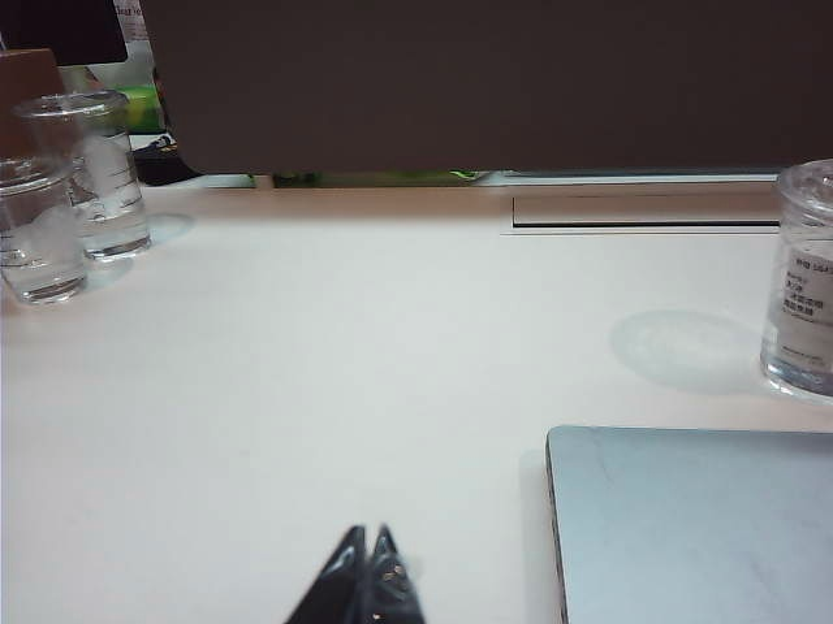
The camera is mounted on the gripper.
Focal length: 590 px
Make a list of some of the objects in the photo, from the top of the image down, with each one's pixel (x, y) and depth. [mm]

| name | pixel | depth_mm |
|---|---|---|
| brown cardboard box | [25, 74] | 637 |
| black monitor | [253, 86] | 679 |
| clear plastic cup | [87, 130] | 528 |
| clear plastic cup | [40, 251] | 481 |
| clear plastic cup | [797, 354] | 339 |
| silver laptop | [651, 525] | 249 |

